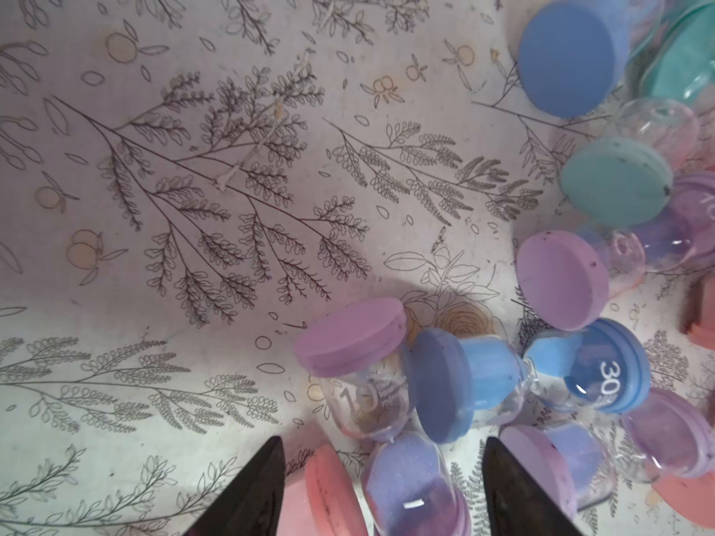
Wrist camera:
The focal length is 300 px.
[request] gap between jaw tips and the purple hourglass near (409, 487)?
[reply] 3.6 cm
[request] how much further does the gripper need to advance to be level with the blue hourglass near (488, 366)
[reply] 2.9 cm
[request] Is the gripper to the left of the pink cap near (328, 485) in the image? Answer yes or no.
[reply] no
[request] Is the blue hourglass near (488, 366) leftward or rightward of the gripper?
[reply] right
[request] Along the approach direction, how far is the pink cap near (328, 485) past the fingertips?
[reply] 0.8 cm
